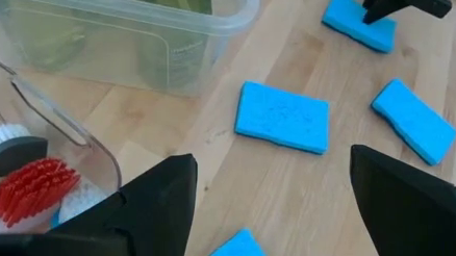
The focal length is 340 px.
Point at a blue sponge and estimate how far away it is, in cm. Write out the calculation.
Position in the image: (427, 132)
Endpoints: (382, 91), (447, 151)
Size in the image = √((447 − 382)² + (151 − 91)²) = 88 px
Physical size ≈ 10.5 cm
Depth = focal length × physical size / size in the image = 340 × 10.5 / 88 = 40.6 cm
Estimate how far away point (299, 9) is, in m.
0.49
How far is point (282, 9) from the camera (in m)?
0.48
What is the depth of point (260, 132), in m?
0.36
